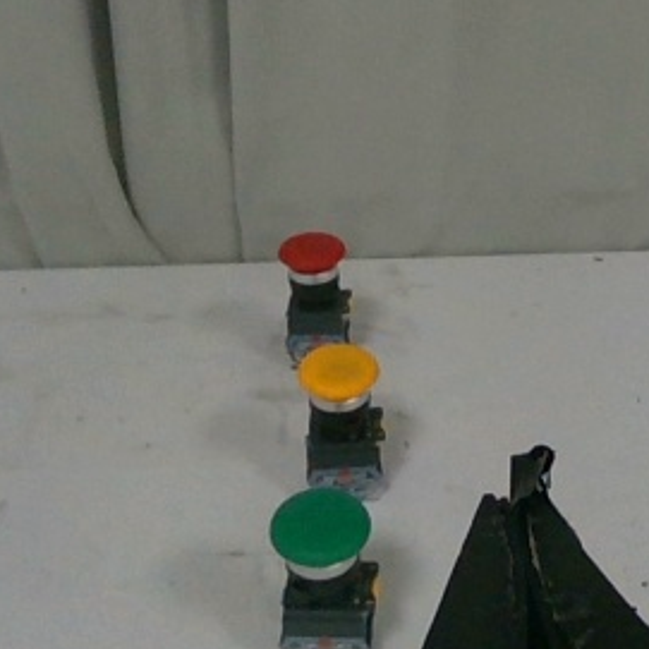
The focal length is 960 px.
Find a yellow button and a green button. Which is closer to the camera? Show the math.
Yellow button: pixel (338, 372), depth ≈ 44.7 cm
Green button: pixel (324, 525), depth ≈ 36.6 cm
Comparison: 36.6 < 44.7
Answer: green button
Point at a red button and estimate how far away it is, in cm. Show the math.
Position in the image: (312, 252)
Endpoints: (278, 253), (343, 253)
Size in the image = 343 - 278 = 65 px
True size ≈ 3.6 cm
Depth = focal length * true size / size in the image = 960 * 3.6 / 65 = 53.2 cm
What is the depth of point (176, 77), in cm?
57.7
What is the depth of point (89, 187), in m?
0.620
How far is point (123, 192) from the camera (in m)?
0.626
